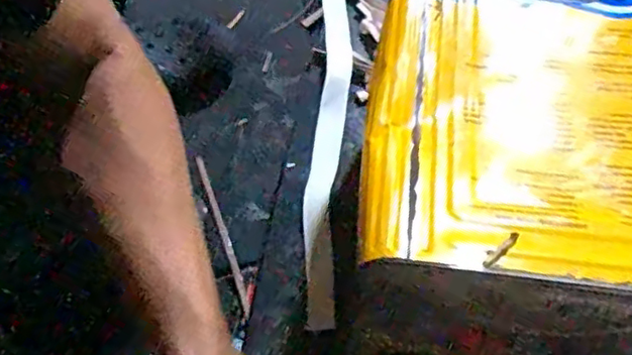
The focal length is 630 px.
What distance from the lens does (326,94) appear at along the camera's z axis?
26.52 inches

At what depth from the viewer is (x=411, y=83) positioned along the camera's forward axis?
39.9 centimetres

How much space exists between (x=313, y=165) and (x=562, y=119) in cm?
28.8

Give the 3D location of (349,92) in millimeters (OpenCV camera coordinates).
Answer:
(36, -90, 664)

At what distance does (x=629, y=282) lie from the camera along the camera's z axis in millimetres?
322

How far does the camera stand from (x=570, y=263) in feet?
1.071

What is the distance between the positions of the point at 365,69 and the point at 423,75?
26.3 cm

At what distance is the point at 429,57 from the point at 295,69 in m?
0.306

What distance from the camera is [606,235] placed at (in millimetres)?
338

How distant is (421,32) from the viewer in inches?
16.46

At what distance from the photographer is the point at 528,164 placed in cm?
36.7

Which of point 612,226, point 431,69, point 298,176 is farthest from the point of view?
point 298,176

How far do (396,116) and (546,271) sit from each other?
12.6 centimetres

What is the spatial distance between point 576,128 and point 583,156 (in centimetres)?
2.1

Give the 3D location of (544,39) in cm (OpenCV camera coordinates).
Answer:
(15.3, -9.2, 41.5)

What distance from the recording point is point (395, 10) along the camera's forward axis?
42.8cm

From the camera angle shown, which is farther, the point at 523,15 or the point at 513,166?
the point at 523,15

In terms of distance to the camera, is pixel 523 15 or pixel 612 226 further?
pixel 523 15

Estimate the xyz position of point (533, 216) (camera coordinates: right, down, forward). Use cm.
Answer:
(12.0, 2.1, 34.7)

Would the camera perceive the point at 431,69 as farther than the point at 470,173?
Yes

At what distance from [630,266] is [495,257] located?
7.0cm

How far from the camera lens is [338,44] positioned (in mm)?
696

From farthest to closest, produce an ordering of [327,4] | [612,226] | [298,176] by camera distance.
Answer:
[327,4] > [298,176] > [612,226]
